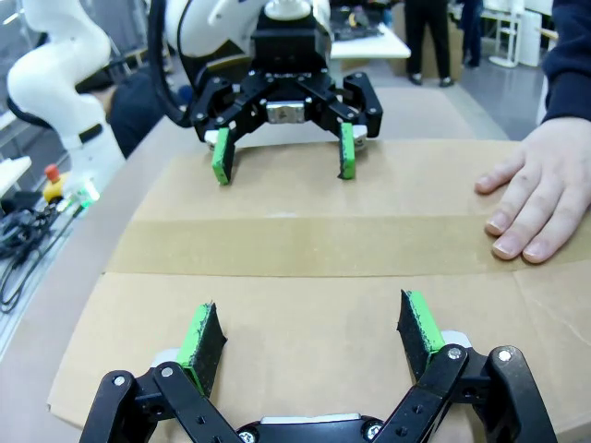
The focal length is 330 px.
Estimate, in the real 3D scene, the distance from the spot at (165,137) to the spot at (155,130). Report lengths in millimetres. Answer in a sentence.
The segment joining the spot at (165,137) and the spot at (155,130) has a length of 45 mm.
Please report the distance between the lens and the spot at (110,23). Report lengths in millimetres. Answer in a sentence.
The spot at (110,23) has a depth from the camera of 3372 mm.
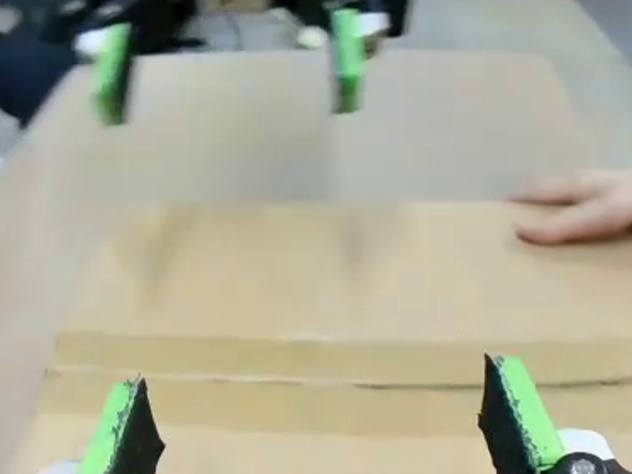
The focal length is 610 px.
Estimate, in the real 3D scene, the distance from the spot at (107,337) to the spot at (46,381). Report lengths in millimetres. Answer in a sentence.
The segment joining the spot at (107,337) and the spot at (46,381) has a length of 36 mm.
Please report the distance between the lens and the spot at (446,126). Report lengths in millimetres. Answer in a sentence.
The spot at (446,126) has a depth from the camera of 601 mm.
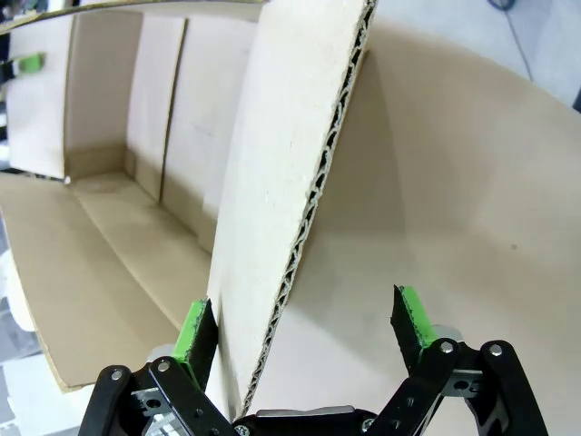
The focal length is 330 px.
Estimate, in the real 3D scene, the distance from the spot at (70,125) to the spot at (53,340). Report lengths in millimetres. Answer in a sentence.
The segment joining the spot at (70,125) and the spot at (53,340) has a length of 330 mm.
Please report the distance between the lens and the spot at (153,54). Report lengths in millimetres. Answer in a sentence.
The spot at (153,54) has a depth from the camera of 369 mm.
